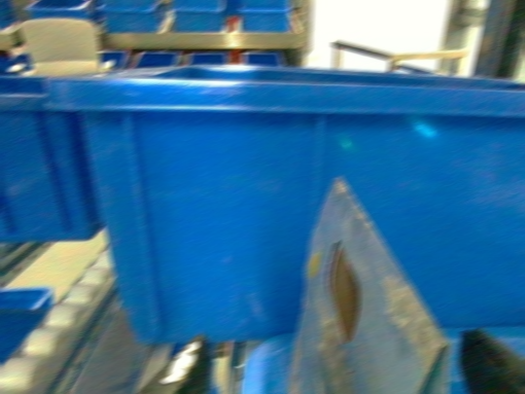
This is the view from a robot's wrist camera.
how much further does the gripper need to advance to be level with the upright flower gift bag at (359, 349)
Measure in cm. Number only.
1.2
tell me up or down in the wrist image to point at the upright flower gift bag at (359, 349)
down
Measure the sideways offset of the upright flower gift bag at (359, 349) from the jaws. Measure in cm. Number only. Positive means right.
0.8
